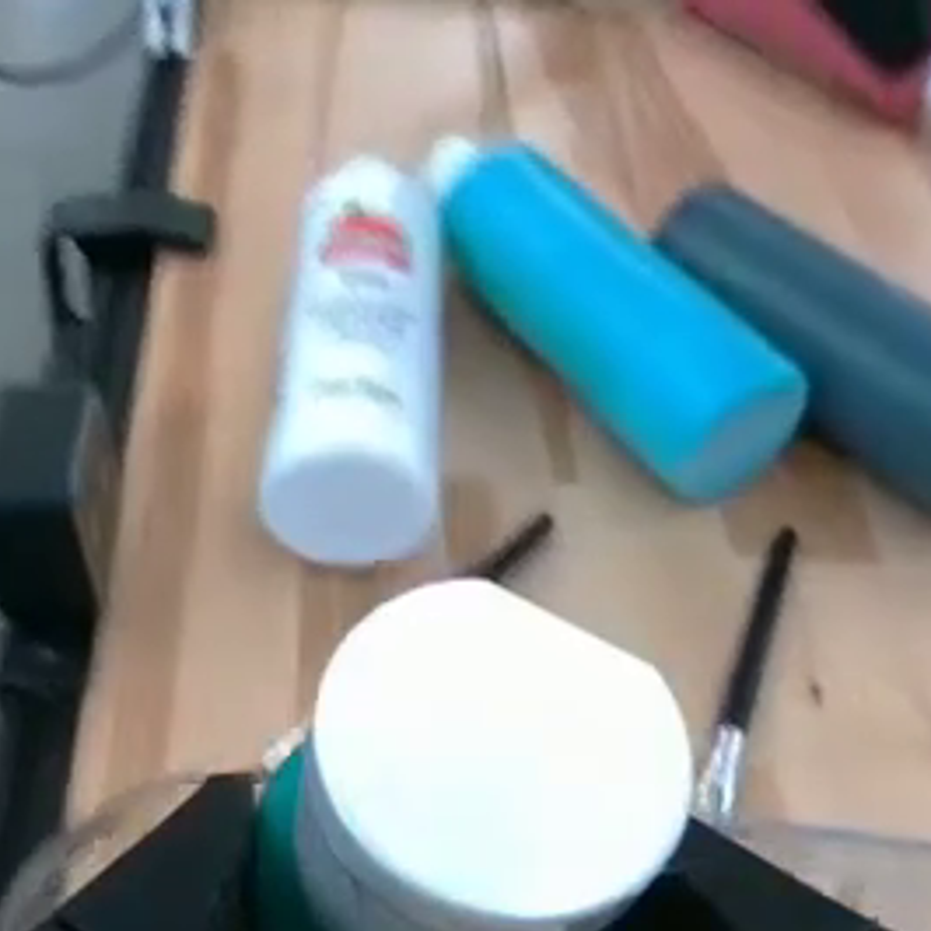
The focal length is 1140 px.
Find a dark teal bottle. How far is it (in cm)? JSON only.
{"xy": [880, 316], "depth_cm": 34.8}
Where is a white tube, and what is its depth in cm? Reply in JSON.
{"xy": [355, 316], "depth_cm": 32.3}
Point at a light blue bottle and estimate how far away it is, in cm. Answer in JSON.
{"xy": [621, 316], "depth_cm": 34.4}
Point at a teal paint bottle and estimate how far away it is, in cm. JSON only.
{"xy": [467, 841], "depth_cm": 7.6}
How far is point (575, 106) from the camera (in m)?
0.506
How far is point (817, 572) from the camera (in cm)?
34.0
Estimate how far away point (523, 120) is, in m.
0.494
